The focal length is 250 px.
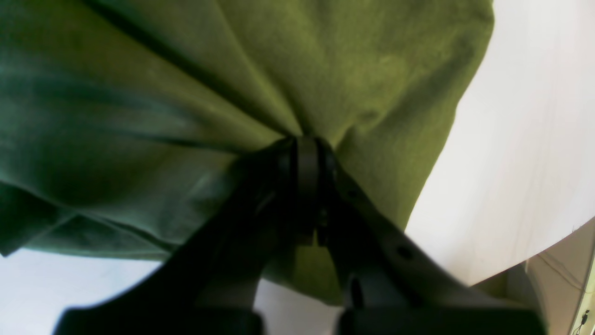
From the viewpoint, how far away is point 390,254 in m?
0.063

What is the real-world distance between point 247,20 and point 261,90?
0.028 meters

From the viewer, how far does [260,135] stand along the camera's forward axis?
113mm

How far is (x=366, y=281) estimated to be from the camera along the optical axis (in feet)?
0.234

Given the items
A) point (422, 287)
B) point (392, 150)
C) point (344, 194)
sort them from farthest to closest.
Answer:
point (392, 150), point (344, 194), point (422, 287)

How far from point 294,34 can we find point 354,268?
9.6cm

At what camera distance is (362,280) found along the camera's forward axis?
0.074 m

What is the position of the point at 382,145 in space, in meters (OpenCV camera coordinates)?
(0.042, -0.013, 0.134)

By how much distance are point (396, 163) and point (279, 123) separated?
6.8 centimetres

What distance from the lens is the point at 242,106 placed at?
110 mm

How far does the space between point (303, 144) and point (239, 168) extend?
0.033 metres

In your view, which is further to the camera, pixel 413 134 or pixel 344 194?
pixel 413 134

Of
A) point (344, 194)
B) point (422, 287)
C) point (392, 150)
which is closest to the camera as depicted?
point (422, 287)

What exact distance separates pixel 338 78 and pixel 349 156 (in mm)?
39

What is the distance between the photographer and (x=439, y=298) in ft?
0.168

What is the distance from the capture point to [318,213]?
99 millimetres

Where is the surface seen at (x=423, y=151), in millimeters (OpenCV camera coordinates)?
(67, -10, 140)

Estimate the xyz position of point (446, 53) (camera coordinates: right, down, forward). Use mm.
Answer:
(78, -63, 136)

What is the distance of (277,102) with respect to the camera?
0.113 metres

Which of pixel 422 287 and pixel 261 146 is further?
pixel 261 146

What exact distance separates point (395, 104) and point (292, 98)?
0.183ft

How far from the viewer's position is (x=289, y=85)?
0.113m

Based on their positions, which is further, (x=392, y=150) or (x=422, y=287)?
(x=392, y=150)
